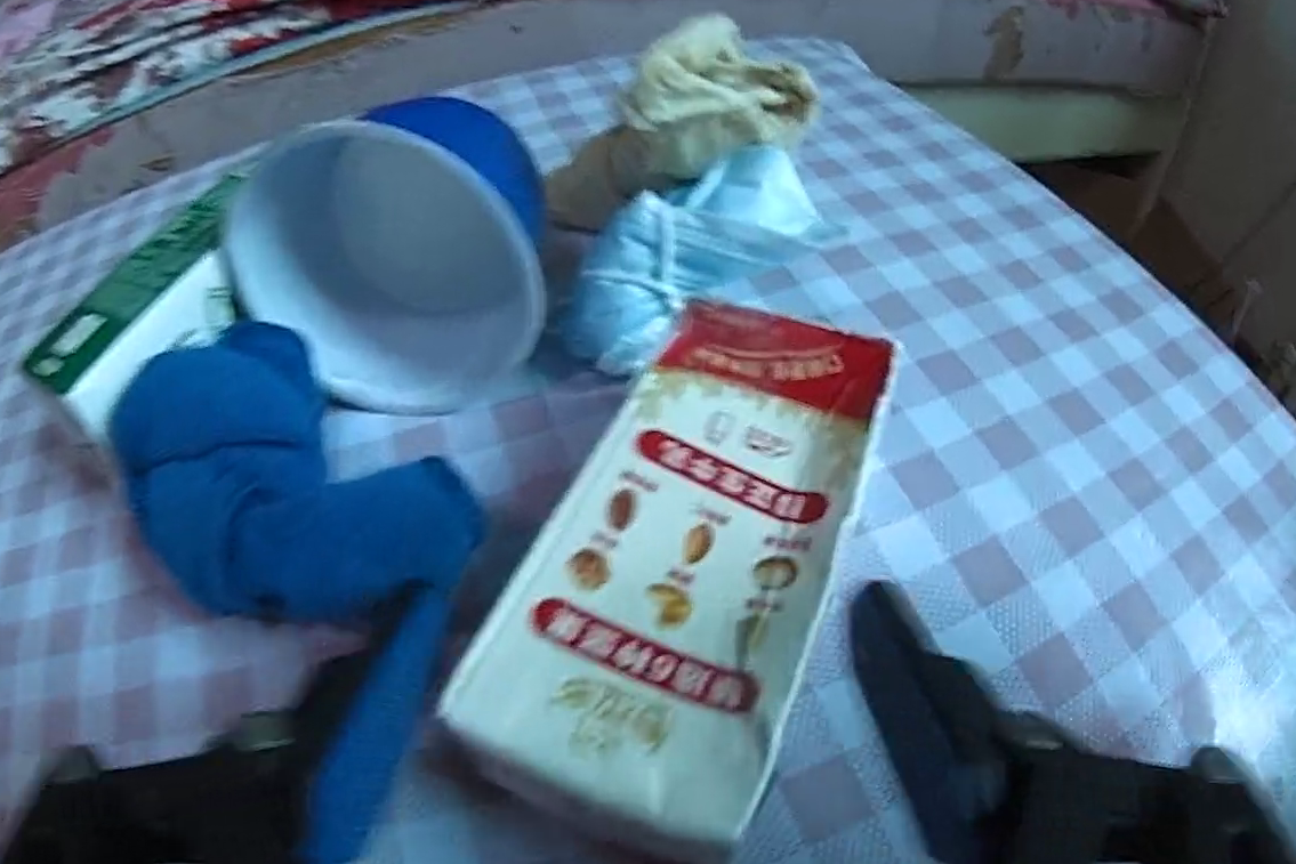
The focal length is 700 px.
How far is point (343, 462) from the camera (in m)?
0.17
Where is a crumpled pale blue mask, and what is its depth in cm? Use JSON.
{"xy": [685, 263], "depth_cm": 17.7}
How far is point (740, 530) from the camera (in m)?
0.12
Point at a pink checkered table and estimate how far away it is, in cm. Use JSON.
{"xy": [1062, 365], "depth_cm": 18.5}
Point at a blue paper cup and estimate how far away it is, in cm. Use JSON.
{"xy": [400, 263], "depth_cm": 17.0}
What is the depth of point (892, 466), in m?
0.17
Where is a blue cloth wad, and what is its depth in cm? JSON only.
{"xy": [263, 491], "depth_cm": 12.7}
